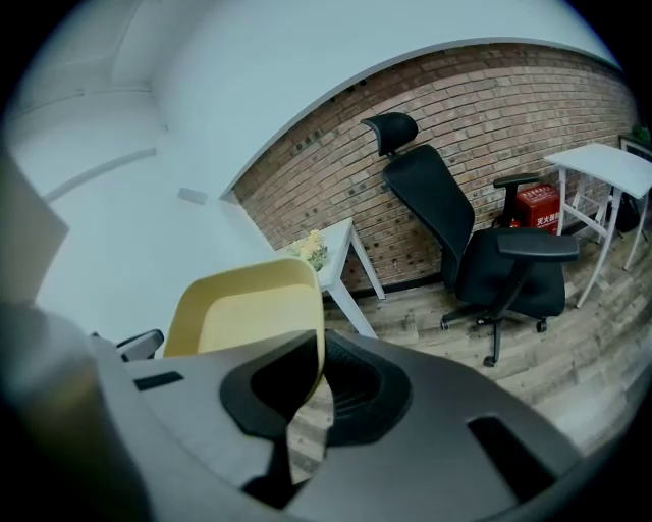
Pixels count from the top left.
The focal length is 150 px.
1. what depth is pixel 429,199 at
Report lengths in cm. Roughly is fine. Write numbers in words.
fifty-two centimetres
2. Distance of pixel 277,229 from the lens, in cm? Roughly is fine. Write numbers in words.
one hundred twenty-eight centimetres
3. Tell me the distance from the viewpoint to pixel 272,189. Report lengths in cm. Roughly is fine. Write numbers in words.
one hundred seven centimetres
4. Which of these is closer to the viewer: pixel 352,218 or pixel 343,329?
pixel 352,218
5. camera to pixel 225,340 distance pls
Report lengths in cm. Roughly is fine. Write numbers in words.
fifteen centimetres
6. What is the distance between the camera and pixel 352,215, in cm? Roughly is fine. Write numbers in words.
one hundred one centimetres
